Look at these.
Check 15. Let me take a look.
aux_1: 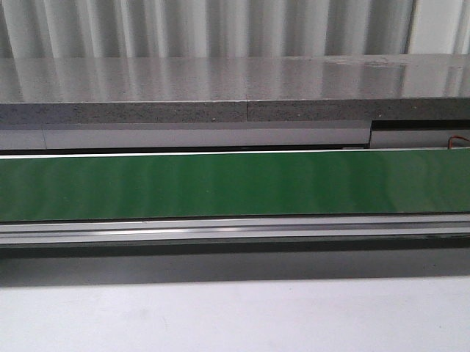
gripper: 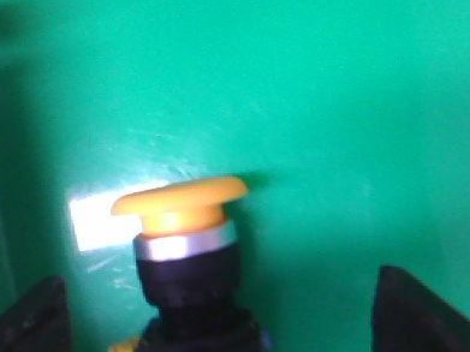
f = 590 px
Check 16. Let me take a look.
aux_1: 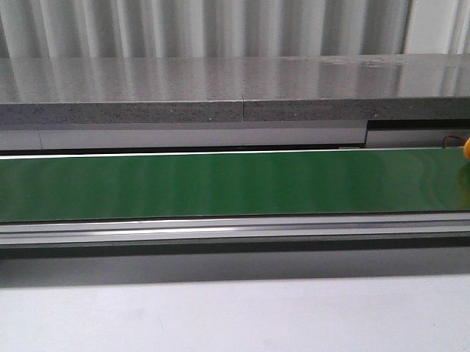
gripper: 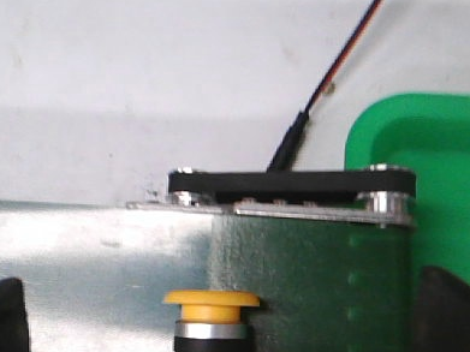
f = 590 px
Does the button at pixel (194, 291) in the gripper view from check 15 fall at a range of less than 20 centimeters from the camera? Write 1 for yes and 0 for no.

1

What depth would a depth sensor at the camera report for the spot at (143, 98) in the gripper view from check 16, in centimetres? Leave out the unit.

35.5

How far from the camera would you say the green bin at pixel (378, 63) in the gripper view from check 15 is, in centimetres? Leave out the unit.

18.8

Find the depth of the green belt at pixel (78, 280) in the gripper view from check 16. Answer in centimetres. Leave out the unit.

25.8

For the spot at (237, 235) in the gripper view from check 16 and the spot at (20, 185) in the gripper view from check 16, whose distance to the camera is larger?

spot at (20, 185) in the gripper view from check 16

